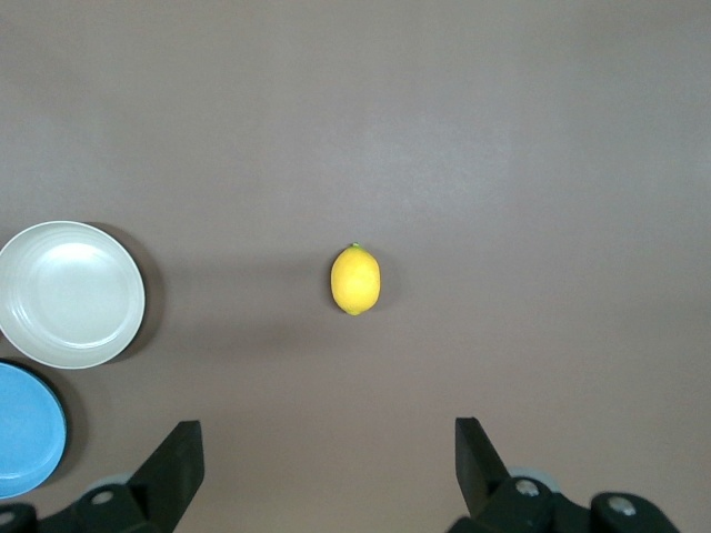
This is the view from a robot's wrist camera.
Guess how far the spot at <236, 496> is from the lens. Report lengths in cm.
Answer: around 62.8 centimeters
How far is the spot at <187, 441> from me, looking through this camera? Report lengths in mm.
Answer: around 135 millimeters
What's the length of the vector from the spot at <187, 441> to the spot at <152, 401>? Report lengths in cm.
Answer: around 54.6 centimeters
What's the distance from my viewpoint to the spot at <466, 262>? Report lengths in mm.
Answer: around 594 millimeters
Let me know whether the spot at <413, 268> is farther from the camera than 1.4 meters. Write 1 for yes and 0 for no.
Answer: 0
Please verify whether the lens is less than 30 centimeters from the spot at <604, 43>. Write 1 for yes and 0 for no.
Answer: 0
